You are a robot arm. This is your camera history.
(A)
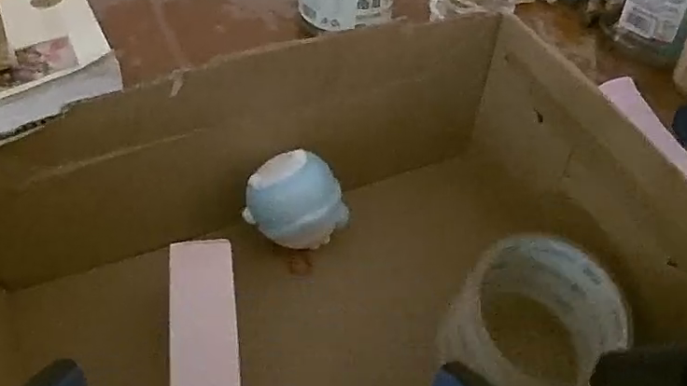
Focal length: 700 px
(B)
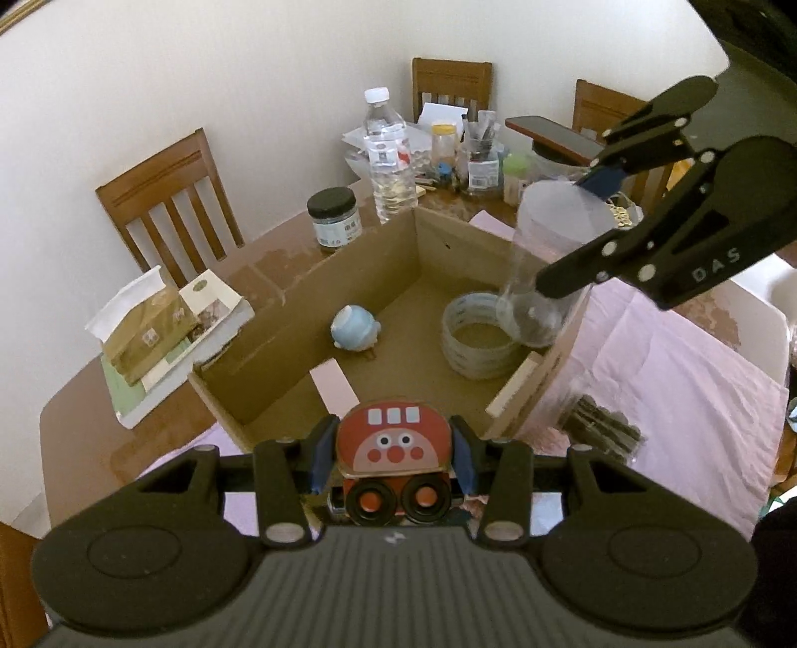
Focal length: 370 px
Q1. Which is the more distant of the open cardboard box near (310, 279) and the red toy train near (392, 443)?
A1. open cardboard box

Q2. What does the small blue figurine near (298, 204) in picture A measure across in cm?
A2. 4.6

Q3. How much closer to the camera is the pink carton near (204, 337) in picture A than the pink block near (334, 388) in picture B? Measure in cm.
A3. 4.8

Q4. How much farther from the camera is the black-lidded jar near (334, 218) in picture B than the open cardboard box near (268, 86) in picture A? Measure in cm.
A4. 17.6

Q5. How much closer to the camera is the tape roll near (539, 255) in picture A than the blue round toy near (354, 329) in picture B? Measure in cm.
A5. 5.3

